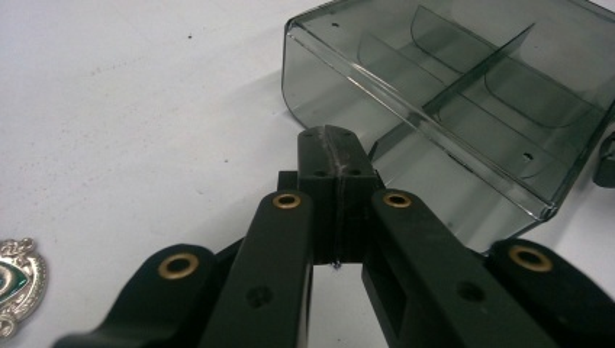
Q: The silver charm at column 15, row 279 — depth? Reply in plain English.
A: The silver charm at column 15, row 279 sits about 103 mm away.
Q: So how far away from us is the surface at column 25, row 258 in this picture? Reply in plain English.
A: About 107 mm.
Q: Is the distance from the camera to the surface at column 253, row 192 greater than the distance to the surface at column 461, row 50? True or false?
A: False.
